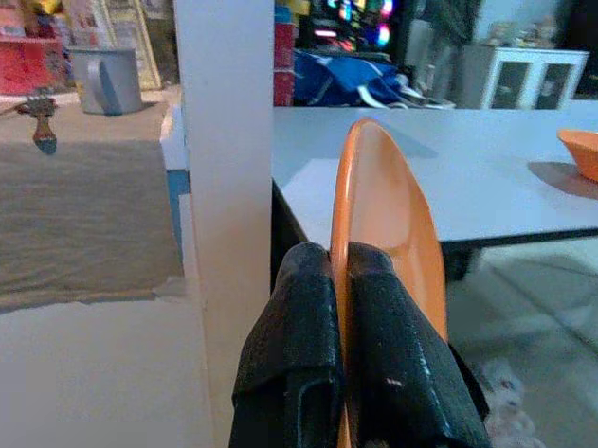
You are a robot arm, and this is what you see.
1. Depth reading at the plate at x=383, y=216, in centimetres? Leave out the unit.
19.0
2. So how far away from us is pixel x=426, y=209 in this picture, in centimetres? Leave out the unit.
23.5
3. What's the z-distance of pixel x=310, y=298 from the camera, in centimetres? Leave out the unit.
6.9
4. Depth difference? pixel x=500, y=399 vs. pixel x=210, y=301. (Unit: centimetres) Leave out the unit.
48.1
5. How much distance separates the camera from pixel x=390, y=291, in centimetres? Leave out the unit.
7.2
